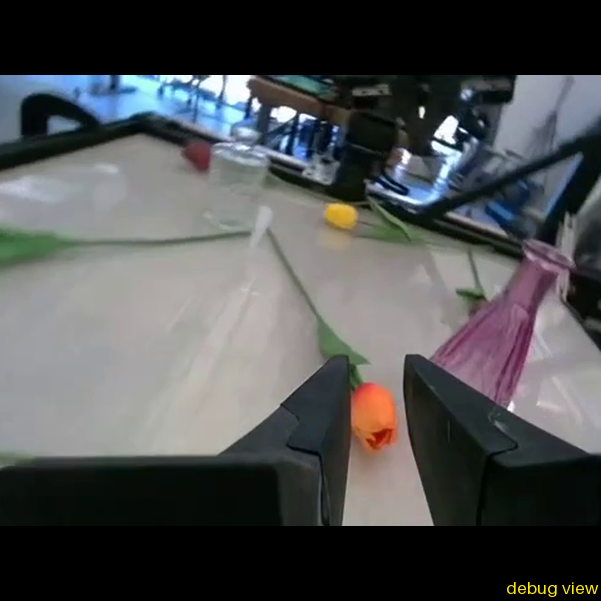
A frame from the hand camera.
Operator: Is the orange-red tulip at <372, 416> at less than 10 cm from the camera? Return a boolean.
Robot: False
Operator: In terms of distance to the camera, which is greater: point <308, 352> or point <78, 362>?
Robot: It would be point <308, 352>.
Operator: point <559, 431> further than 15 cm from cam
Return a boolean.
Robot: True
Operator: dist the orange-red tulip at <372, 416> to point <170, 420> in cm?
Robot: Somewhere around 12.3 cm.
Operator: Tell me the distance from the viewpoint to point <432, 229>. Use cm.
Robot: Approximately 72.9 cm.
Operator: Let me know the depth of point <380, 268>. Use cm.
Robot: Depth: 52.3 cm.
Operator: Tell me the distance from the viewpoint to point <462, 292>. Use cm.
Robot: 52.5 cm from the camera.
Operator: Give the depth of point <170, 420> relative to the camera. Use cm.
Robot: The depth is 25.3 cm.
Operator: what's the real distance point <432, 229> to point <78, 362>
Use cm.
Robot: Just about 62.2 cm.
